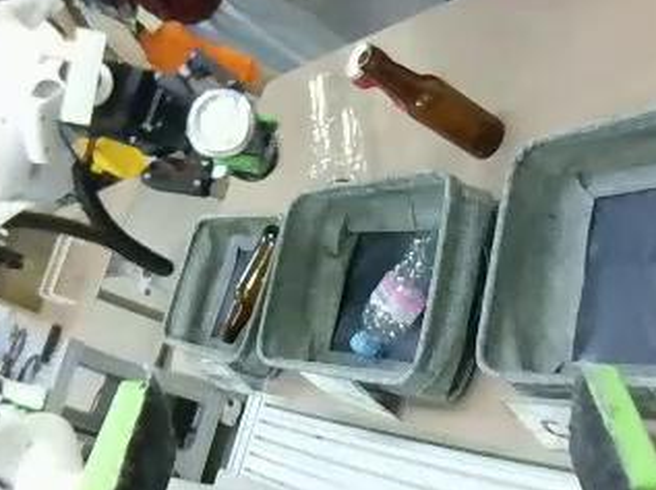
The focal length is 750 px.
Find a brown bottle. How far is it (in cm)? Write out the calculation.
Location: (425, 96)
Opposite edges: (353, 53), (499, 143)
Apparent span = sqrt((499 - 353)^2 + (143 - 53)^2) = 172 px
Real span ≈ 19.5 cm
Distance = focal length * real span / apparent span = 750 * 19.5 / 172 = 85.0 cm
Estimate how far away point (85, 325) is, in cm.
242.3
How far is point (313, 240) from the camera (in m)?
0.96
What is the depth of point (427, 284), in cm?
80.3
